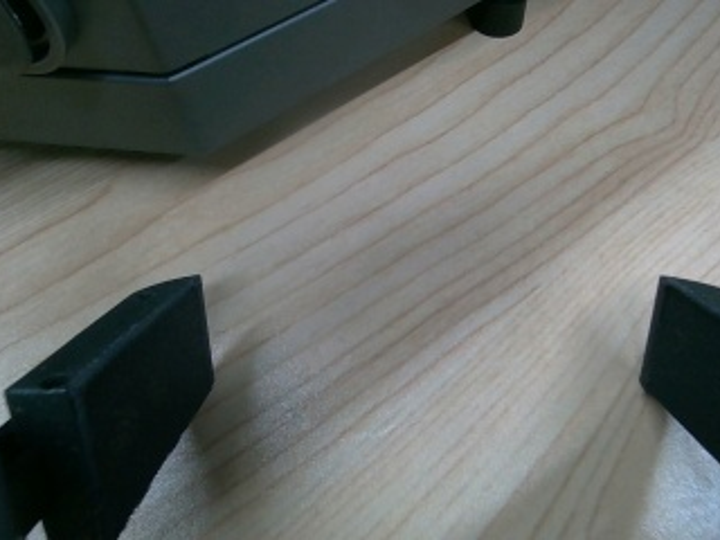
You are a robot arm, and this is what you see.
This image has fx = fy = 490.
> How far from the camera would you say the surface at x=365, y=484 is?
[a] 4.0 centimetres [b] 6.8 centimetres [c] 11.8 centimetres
[c] 11.8 centimetres
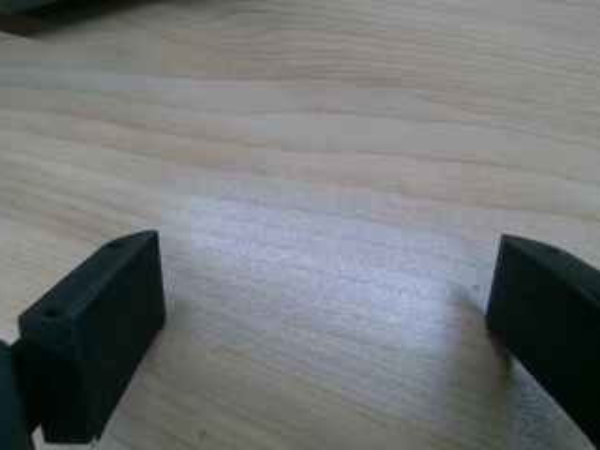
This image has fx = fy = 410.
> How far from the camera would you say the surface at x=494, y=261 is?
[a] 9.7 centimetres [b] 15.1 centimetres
[b] 15.1 centimetres
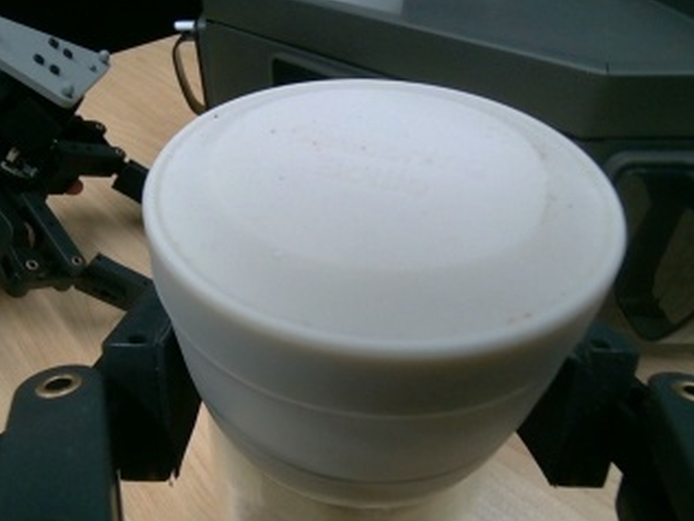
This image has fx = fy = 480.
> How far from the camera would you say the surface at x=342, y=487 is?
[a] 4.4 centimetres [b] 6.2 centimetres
[b] 6.2 centimetres
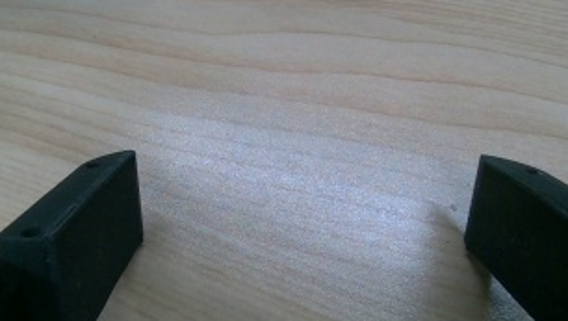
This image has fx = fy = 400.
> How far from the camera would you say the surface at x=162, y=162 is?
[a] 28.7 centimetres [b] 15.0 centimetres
[b] 15.0 centimetres
